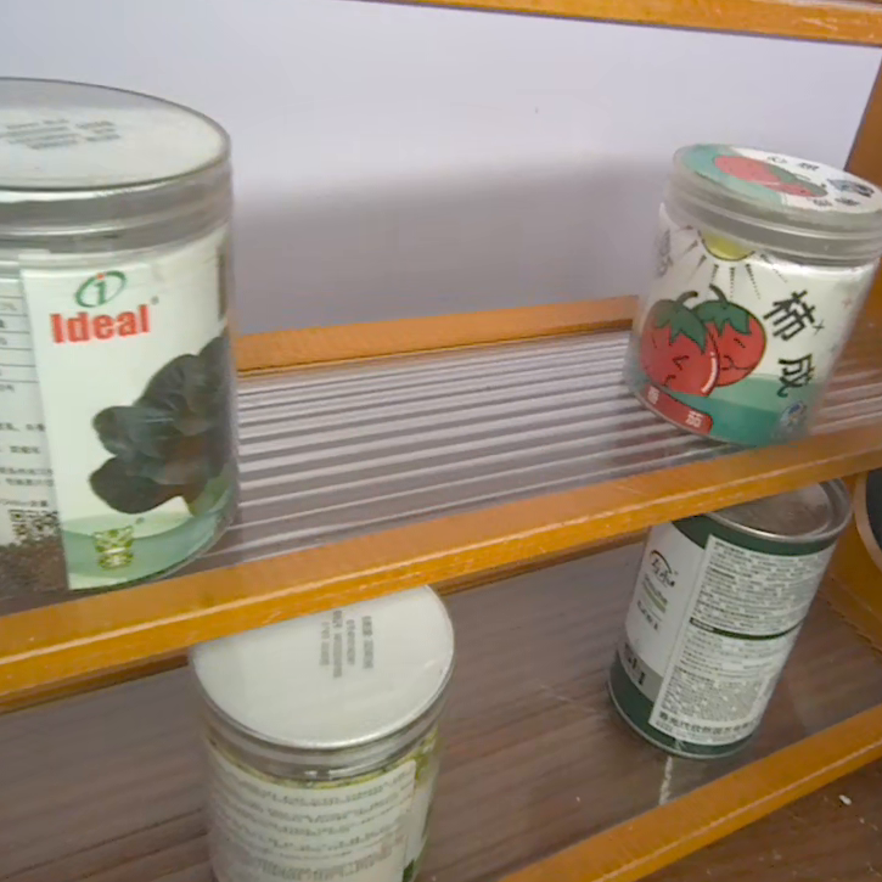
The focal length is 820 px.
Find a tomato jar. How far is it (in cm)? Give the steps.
Location: (773, 231)
Edge pixels: (655, 272), (852, 324)
Apparent span = sqrt((852 - 655)**2 + (324 - 272)**2) = 204 px
Physical span ~ 7.2 cm
Distance = focal length * physical span / apparent span = 820 * 7.2 / 204 = 28.9 cm
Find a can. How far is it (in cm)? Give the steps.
Location: (732, 566)
Edge pixels: (640, 567), (796, 635)
Apparent span = sqrt((796 - 640)**2 + (635 - 567)**2) = 170 px
Physical span ~ 6.8 cm
Distance = focal length * physical span / apparent span = 820 * 6.8 / 170 = 32.8 cm
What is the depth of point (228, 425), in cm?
22.3
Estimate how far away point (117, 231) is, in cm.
16.9
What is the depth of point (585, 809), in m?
0.352
